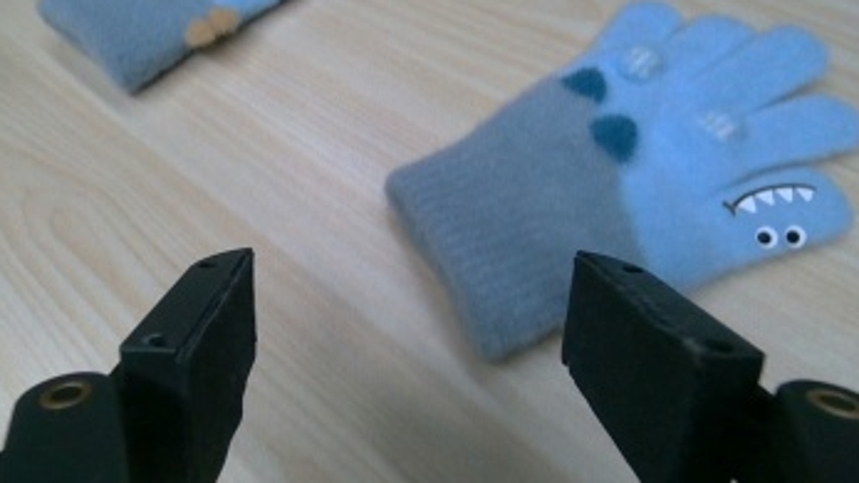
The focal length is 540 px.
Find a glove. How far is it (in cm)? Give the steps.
Pixel: (637, 164)
Edge pixels: (411, 236), (809, 94)
Size in the image = sqrt((809 - 411)^2 + (236 - 94)^2) = 423 px
Physical size ≈ 11.9 cm
Depth = focal length * physical size / size in the image = 540 * 11.9 / 423 = 15.2 cm
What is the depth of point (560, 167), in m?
0.140
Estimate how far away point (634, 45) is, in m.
0.160
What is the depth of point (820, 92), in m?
0.157
